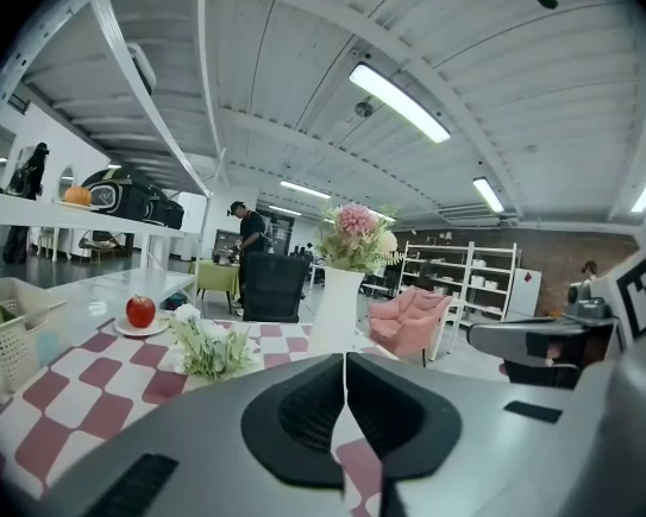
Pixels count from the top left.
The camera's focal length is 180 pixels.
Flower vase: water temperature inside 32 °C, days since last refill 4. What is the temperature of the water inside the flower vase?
32 °C
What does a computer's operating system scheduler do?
It decides which tasks get to run on the processor and when.
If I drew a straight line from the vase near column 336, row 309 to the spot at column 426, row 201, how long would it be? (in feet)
14.4
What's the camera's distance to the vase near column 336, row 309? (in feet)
1.0
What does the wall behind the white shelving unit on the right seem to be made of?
Brick
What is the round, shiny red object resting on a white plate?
It looks like a red apple.
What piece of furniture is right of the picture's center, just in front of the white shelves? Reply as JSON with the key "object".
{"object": "pink armchair"}
